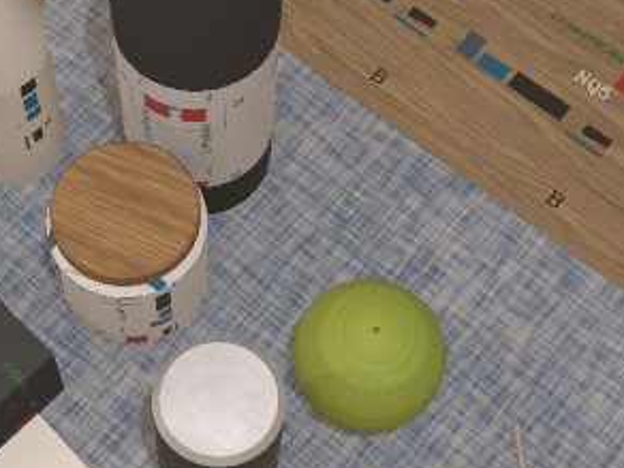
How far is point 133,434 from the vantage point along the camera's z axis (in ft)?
2.844

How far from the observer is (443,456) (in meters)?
0.873

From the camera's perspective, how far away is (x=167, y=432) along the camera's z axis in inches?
29.30

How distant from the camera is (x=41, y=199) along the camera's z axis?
3.021ft

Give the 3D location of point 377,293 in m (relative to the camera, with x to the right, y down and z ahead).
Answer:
(0.034, 0.032, 0.832)

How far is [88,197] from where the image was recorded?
814 mm

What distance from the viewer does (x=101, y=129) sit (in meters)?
0.942

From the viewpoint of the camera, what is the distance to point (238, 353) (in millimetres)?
761

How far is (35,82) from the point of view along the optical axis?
2.722 feet

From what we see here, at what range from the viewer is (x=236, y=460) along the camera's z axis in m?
0.742
